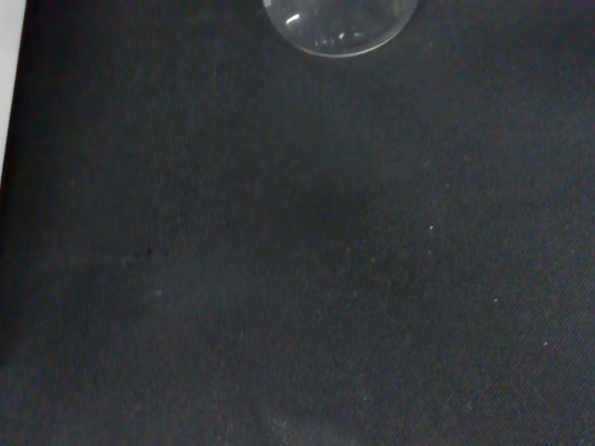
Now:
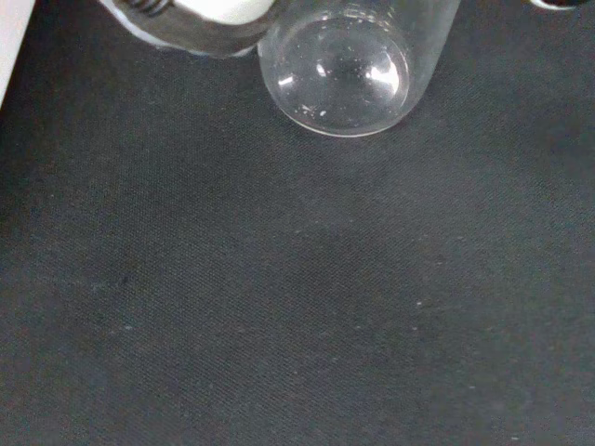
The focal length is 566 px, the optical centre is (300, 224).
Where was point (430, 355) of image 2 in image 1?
[450, 276]
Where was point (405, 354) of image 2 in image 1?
[424, 279]
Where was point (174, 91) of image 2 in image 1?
[167, 64]
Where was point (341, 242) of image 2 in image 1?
[348, 182]
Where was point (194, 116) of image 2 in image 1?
[190, 85]
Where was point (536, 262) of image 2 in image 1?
[551, 167]
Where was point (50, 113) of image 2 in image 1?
[59, 108]
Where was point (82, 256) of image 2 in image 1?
[107, 235]
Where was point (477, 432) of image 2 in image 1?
[505, 343]
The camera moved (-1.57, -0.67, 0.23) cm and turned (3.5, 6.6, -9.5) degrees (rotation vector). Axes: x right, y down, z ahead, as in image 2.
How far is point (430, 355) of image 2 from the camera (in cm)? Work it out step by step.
In image 1: (450, 276)
Lens distortion: small
With the camera's turn undone = (450, 276) rotated by (-3.5, -6.6, 9.5) degrees = (370, 328)
Disparity in x = 370 - 430 = -60 px
Pixels from centre = 370 - 300 = 70 px
Depth = (focal length * move right - pixels from centre * move ahead) / disparity = (566 * (-1.57) - 70 * 0.23) / (-60) = (-888.62 - 16.1) / (-60) = -904.72 / (-60) = 15.1 cm
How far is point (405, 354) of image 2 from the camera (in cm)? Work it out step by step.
In image 1: (424, 279)
Lens distortion: small
With the camera's turn undone = (424, 279) rotated by (-3.5, -6.6, 9.5) degrees = (345, 327)
Disparity in x = 345 - 405 = -60 px
Pixels from centre = 345 - 300 = 45 px
Depth = (focal length * move right - pixels from centre * move ahead) / disparity = (566 * (-1.57) - 45 * 0.23) / (-60) = (-888.62 - 10.35) / (-60) = -898.97 / (-60) = 15.0 cm
